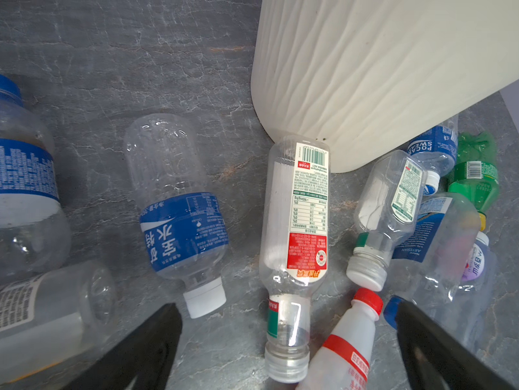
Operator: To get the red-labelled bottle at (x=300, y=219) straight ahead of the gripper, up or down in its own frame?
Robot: down
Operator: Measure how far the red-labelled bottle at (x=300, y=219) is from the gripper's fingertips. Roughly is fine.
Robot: 110 millimetres
